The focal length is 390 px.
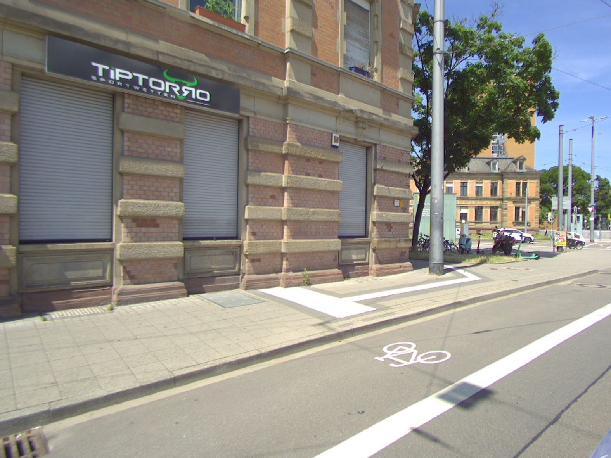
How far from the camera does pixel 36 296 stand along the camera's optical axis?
18.9 ft

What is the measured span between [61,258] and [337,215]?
544 cm

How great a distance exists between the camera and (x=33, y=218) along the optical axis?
590 cm

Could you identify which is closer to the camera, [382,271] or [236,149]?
[236,149]

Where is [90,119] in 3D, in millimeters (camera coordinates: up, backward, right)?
(1677, -6303, -3422)

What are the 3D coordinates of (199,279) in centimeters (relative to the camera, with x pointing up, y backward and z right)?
(-90, -729, -196)

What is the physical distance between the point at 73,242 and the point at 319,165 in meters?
4.96

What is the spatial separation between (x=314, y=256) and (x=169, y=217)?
130 inches

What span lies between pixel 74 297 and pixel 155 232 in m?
1.49

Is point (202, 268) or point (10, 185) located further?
point (202, 268)

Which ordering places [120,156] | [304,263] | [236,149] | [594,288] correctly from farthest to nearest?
[594,288], [304,263], [236,149], [120,156]

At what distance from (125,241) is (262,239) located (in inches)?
101

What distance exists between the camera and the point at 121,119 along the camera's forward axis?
6.27m

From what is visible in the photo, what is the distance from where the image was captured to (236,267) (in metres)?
7.78

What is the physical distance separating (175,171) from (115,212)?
1.15 m

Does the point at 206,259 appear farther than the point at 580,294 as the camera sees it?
No

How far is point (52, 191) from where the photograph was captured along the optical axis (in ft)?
19.7

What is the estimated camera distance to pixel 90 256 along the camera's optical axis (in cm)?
620

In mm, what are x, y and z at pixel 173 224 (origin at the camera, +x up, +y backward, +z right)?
(77, -6889, -2306)

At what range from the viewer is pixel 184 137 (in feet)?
23.2

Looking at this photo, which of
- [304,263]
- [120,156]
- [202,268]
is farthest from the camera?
[304,263]

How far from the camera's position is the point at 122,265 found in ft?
21.0

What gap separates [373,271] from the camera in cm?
996
